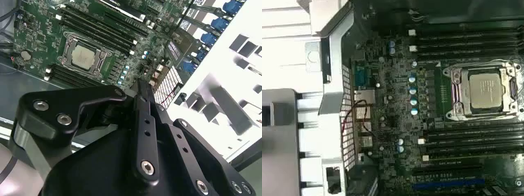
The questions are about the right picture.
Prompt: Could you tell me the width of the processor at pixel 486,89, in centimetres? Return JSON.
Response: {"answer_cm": 4.1}

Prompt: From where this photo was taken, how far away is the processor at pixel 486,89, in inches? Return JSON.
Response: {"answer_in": 13.9}

